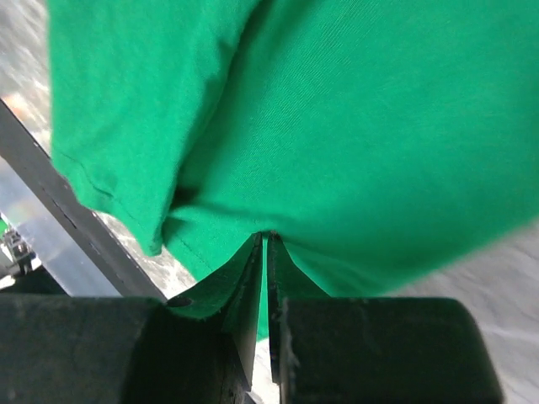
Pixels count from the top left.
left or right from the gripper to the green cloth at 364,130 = right
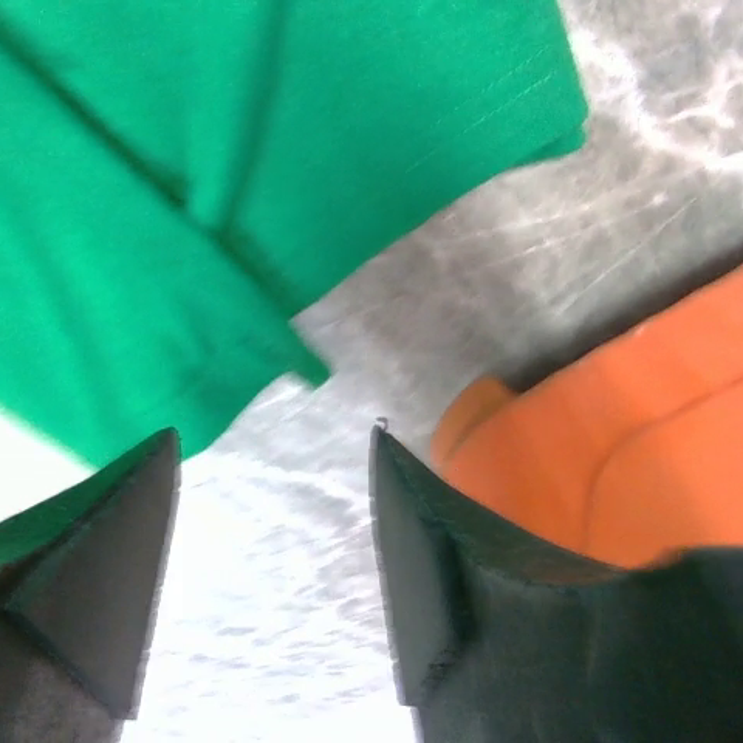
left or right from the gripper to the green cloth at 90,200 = left
